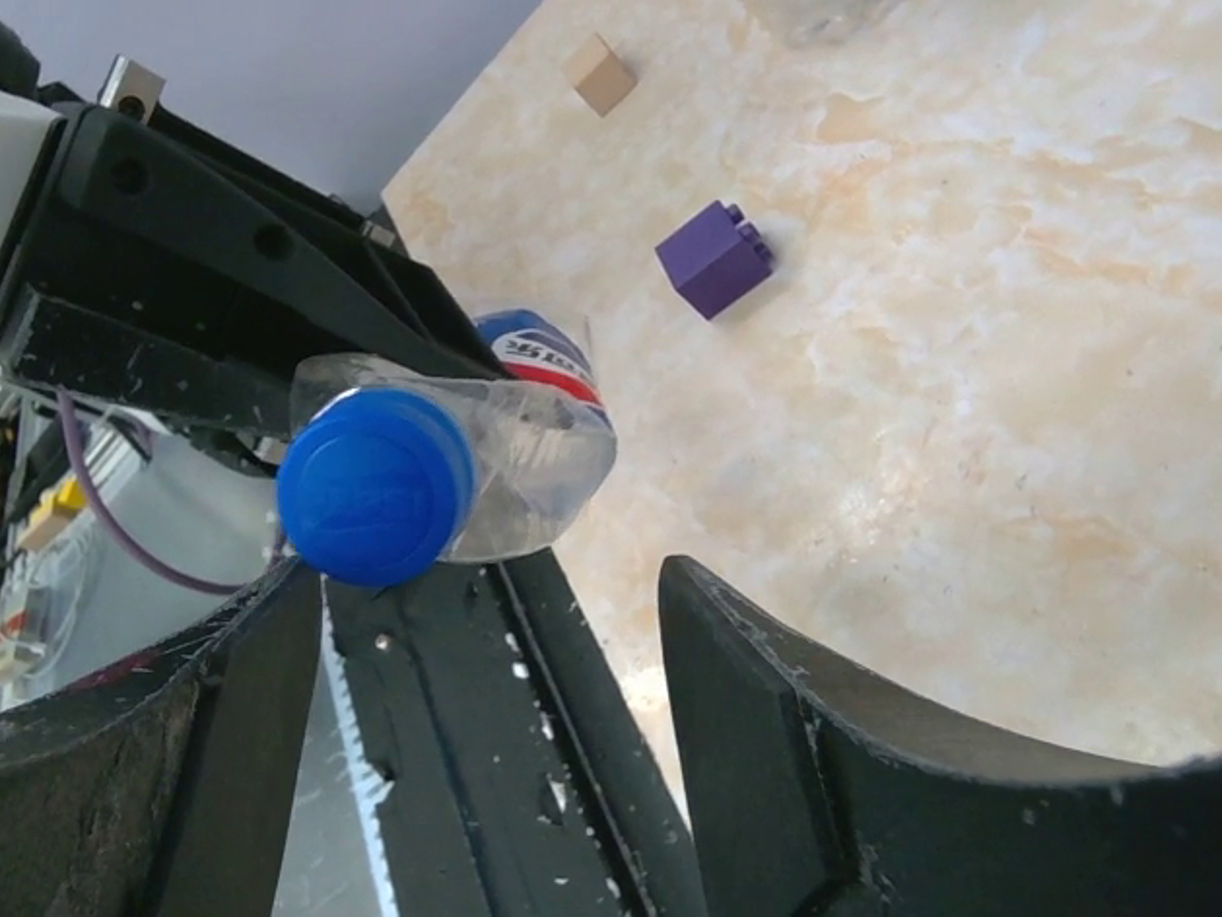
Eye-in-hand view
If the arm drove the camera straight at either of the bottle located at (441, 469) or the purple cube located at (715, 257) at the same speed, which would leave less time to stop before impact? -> The bottle
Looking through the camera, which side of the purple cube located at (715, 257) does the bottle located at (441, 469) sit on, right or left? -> Left
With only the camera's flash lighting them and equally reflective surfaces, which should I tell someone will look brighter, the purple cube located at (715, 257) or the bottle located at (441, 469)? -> The bottle
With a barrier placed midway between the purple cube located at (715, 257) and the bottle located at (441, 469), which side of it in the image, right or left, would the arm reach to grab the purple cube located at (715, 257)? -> Right
